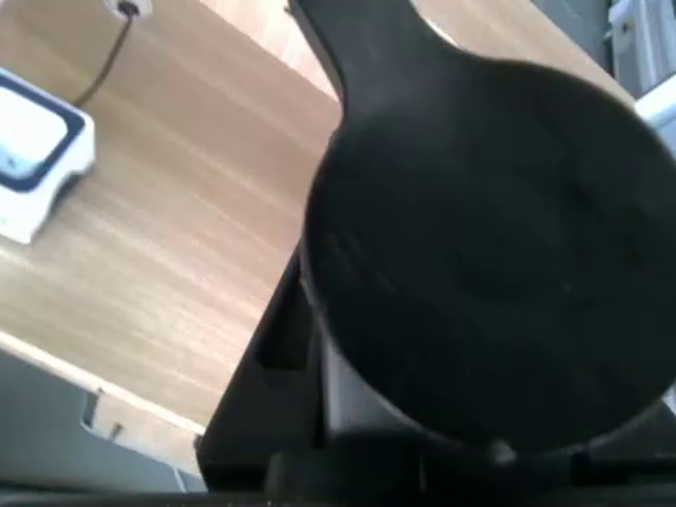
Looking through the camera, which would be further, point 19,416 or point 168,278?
point 19,416

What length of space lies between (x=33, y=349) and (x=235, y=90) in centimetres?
32.7

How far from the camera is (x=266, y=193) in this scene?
503 millimetres

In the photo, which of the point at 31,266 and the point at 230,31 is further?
the point at 230,31

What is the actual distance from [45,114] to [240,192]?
177 millimetres

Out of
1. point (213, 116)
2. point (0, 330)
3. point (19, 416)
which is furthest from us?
point (19, 416)

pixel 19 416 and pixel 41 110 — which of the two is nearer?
pixel 41 110

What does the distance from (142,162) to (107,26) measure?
16.2cm

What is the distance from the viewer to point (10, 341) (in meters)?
0.376

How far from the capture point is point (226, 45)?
1.787 ft

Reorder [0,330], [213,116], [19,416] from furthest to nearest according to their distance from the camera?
[19,416] → [213,116] → [0,330]

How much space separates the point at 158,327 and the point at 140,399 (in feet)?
0.200

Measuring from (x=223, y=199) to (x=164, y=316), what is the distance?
0.433 feet

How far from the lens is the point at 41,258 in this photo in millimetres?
399

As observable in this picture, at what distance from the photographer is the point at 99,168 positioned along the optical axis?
0.445m

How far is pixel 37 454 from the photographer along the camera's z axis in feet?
2.889

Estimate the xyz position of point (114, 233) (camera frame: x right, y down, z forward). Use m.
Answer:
(-0.200, -0.019, 0.429)

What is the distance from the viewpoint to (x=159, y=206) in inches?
17.89

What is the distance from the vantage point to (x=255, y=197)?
49.6cm

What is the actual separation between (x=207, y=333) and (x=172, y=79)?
0.905 ft

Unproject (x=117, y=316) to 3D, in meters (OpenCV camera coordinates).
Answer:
(-0.188, 0.054, 0.407)

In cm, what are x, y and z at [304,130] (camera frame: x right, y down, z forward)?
(-3.8, -14.7, 55.0)

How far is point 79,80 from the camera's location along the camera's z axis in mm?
459
